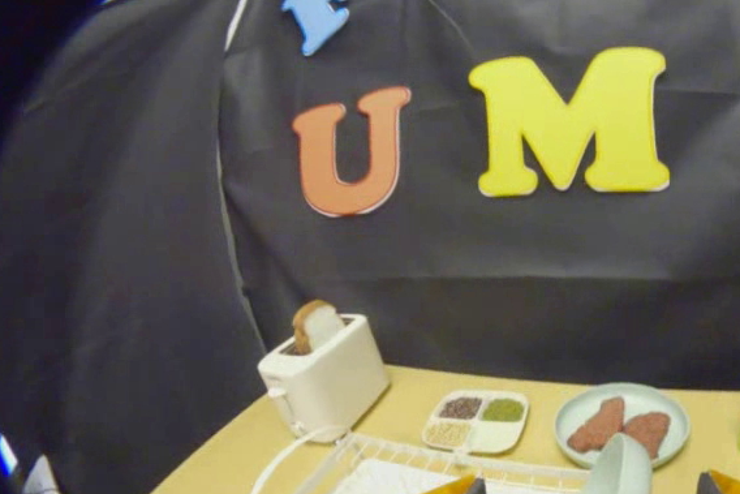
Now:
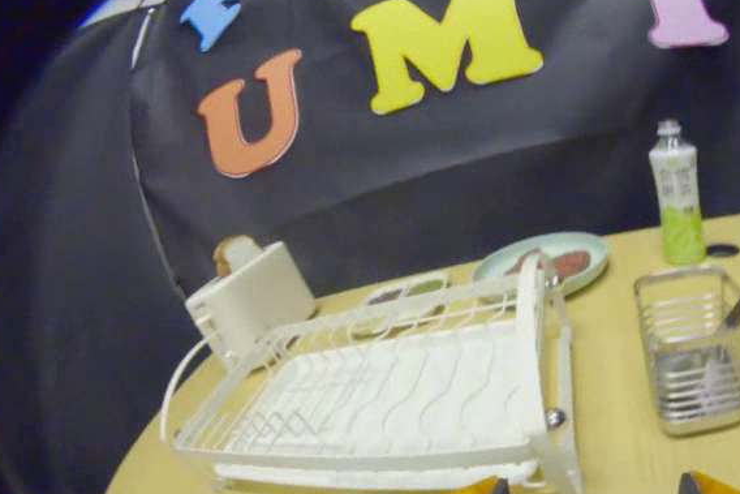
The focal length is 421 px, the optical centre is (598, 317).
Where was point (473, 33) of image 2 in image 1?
[601, 127]
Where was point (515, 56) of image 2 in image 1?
[640, 168]
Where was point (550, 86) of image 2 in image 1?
[670, 212]
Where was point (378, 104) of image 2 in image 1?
[486, 184]
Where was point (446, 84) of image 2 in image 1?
[562, 181]
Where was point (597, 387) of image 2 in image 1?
out of view
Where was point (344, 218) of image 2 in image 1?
[430, 294]
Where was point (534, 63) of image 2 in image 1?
[659, 180]
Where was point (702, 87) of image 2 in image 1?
out of view
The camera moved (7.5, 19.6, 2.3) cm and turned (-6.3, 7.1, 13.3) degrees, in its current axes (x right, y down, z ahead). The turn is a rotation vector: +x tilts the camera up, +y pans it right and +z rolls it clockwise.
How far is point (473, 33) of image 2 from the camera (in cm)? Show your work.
In image 1: (601, 127)
Lens distortion: too large to triangulate
Depth by eye: about 60.2 cm
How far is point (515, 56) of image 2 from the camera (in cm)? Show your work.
In image 1: (640, 168)
Lens distortion: too large to triangulate
Depth by eye: about 64.3 cm
